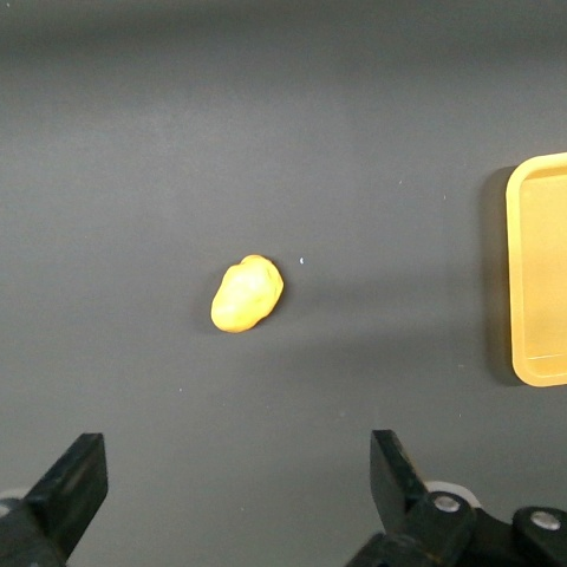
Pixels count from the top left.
Prompt: Is the potato inside 20 cm of the manipulator's finger tips? True or false?
Response: false

